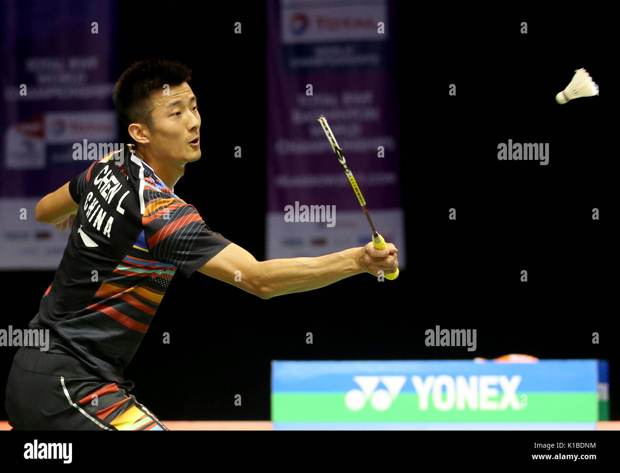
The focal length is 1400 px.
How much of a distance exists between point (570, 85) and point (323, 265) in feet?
8.04

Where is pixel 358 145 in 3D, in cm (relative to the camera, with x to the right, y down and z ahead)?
(31, -59, 912)

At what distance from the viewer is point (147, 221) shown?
439 cm

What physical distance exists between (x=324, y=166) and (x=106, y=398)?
193 inches

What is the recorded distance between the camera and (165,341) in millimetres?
9766

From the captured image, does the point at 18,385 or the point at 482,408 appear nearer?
the point at 18,385

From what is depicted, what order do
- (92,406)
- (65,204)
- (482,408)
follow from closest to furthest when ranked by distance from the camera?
(92,406) < (65,204) < (482,408)

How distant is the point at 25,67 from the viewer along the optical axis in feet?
30.9

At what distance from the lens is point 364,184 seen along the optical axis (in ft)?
29.8

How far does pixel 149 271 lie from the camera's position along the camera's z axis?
179 inches

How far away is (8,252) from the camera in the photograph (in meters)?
9.32

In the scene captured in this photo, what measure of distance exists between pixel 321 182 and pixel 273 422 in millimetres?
1594

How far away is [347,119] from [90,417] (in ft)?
16.8

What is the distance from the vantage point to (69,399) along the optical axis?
170 inches

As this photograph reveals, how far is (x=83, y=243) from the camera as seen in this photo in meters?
4.52

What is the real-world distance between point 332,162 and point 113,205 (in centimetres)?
476

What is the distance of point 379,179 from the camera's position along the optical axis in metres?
9.07

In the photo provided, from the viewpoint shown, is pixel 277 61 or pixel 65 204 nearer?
pixel 65 204

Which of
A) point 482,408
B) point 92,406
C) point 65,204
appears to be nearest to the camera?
point 92,406

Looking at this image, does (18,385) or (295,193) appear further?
(295,193)

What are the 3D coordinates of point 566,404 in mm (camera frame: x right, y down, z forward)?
(1573, 1033, 8617)

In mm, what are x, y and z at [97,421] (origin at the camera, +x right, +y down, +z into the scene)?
(-651, 566, 4297)

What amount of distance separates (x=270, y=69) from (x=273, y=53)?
108mm
